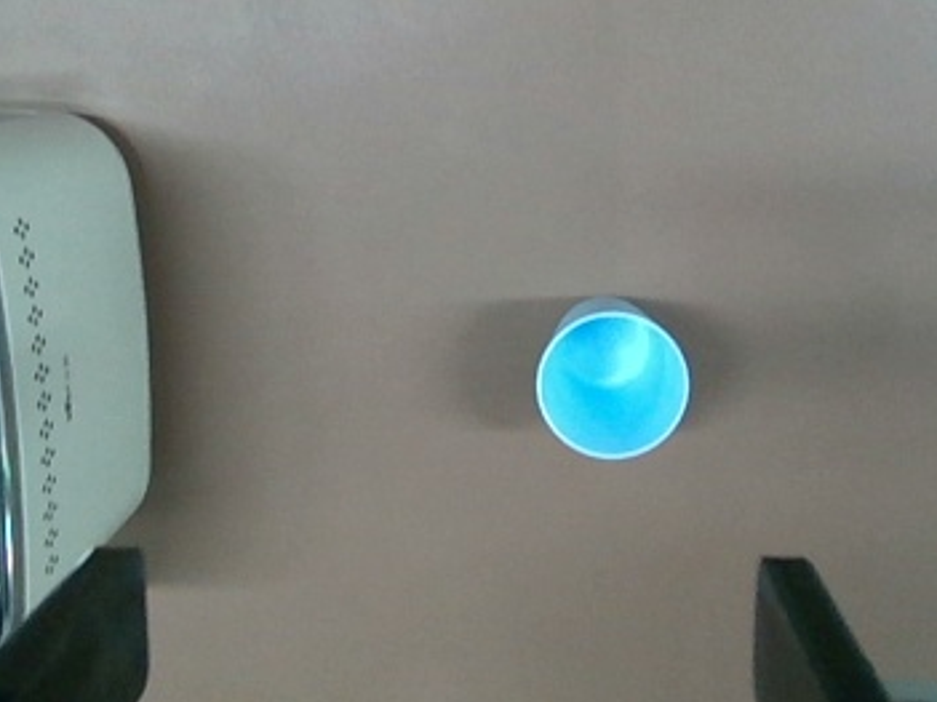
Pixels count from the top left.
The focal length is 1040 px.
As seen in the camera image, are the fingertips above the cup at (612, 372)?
No.
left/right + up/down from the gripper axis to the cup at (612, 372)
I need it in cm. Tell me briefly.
Shift 6.4cm to the right and 6.1cm down.
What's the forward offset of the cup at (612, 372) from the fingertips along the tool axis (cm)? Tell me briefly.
Close to 42.7cm.
